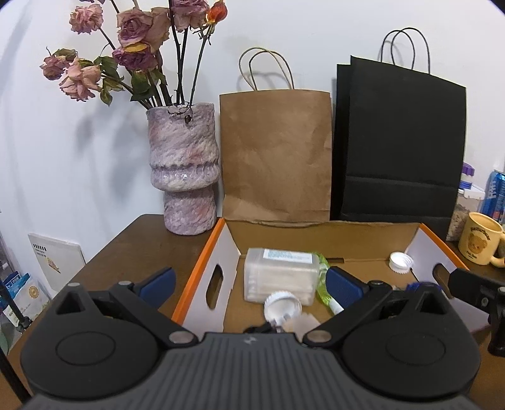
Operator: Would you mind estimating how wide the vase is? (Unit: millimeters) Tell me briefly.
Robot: 125 millimetres or so.
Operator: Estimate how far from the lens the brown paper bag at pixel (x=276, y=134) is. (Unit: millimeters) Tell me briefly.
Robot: Depth: 397 millimetres.
